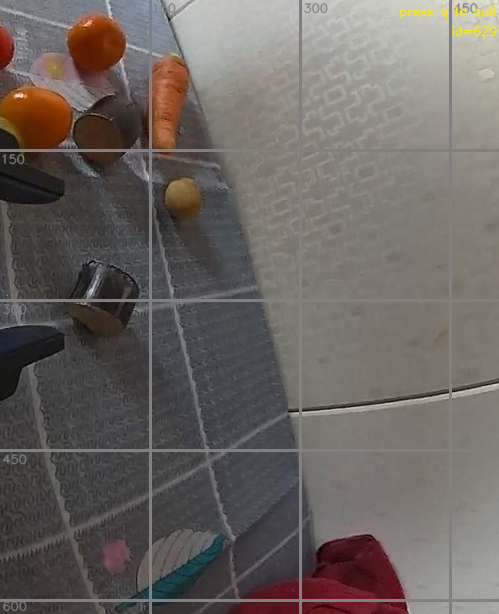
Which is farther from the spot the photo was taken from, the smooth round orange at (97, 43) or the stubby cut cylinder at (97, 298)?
I'd go with the smooth round orange.
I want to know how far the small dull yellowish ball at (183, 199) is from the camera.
Depth: 26.3 centimetres.
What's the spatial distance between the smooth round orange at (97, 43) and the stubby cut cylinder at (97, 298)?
approx 17.0 centimetres
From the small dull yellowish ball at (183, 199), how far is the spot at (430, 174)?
Somewhere around 17.4 centimetres.
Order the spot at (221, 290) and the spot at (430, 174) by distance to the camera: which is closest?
Looks like the spot at (430, 174).
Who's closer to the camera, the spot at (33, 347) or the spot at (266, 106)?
the spot at (33, 347)
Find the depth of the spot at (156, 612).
Roughly 19.9 centimetres.
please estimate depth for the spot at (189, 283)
Maybe 27.7 centimetres.
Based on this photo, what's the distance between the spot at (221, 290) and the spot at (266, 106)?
15.6 centimetres or so.
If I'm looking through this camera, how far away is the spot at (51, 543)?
It's about 16.1 centimetres away.
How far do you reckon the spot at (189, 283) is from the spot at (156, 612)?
I'd say 22.0 centimetres.
